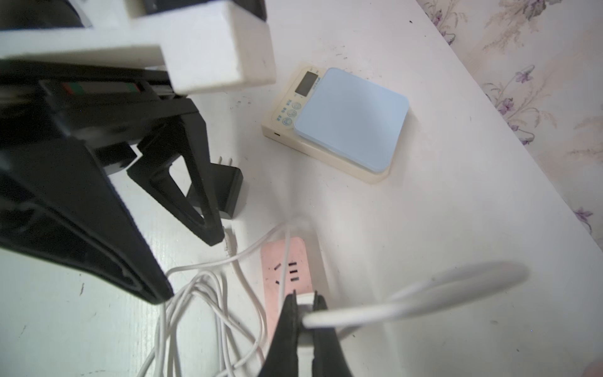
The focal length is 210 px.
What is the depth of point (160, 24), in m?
0.061
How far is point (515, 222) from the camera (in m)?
0.271
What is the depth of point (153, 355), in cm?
18.8
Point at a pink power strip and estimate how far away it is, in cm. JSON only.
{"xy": [298, 280], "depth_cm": 19.7}
